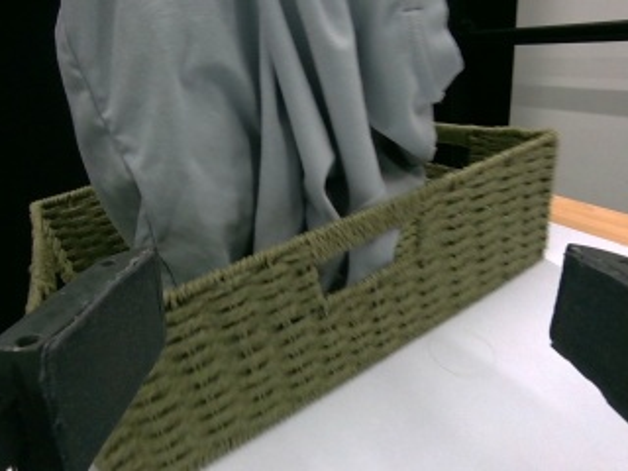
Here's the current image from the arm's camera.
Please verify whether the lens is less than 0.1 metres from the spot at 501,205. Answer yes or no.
No.

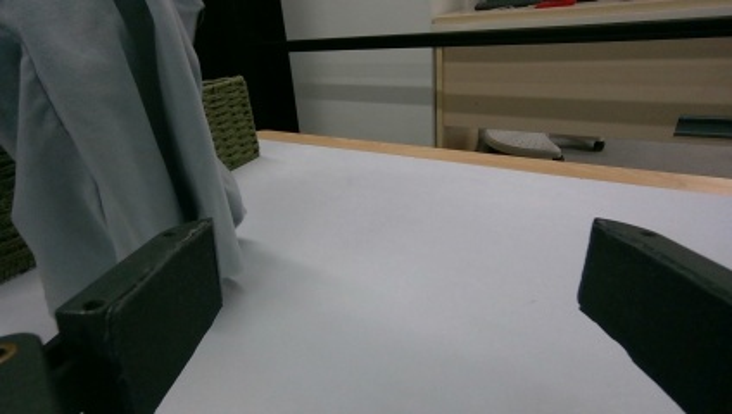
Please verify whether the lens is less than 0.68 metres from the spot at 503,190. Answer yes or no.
Yes.

